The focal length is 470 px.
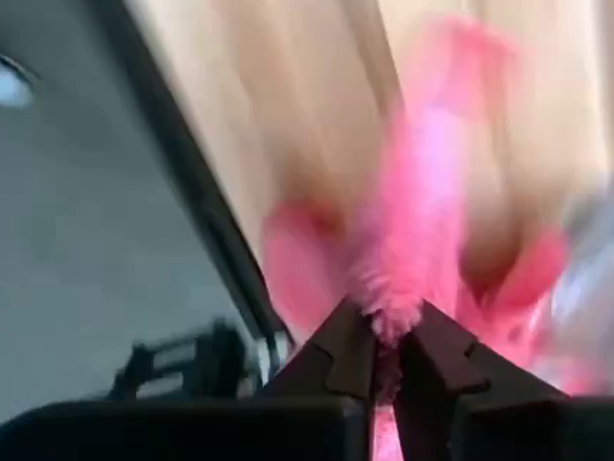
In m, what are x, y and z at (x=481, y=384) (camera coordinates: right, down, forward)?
(0.023, 0.020, 0.061)

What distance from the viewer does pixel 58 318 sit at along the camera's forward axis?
1.299m

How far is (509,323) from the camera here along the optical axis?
24.4 cm

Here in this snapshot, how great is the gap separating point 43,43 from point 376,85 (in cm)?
104.8

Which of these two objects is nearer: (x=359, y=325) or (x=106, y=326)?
(x=359, y=325)

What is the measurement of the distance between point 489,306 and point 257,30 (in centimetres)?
18.1

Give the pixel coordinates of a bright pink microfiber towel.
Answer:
[412, 210]

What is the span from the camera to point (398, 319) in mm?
85

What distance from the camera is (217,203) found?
0.767ft

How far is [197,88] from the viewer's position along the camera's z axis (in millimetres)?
209

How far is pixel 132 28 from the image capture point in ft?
0.654

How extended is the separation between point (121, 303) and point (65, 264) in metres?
0.167

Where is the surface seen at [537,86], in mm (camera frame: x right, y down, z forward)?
(103, -64, 201)

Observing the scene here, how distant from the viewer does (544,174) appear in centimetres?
21.8

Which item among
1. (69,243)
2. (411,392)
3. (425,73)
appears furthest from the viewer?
(69,243)

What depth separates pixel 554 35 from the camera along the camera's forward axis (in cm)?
19.0

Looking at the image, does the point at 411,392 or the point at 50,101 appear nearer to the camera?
the point at 411,392

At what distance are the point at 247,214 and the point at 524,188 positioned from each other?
13.7 centimetres
